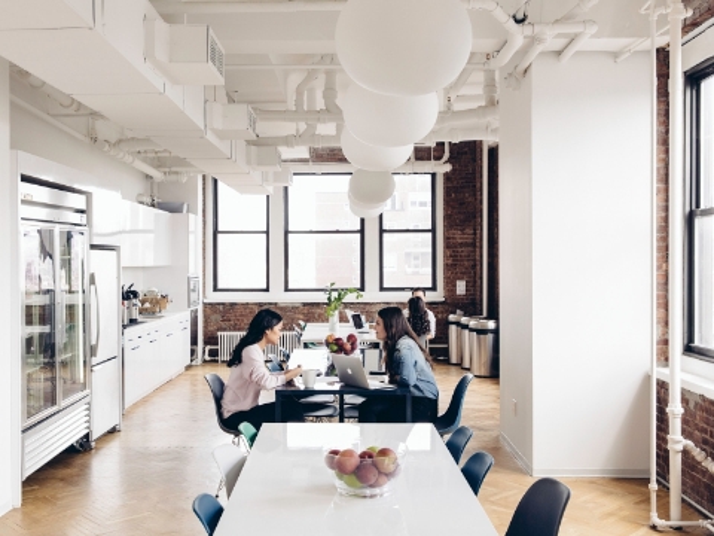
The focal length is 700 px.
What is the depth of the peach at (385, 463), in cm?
250.8
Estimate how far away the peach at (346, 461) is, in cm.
251.0
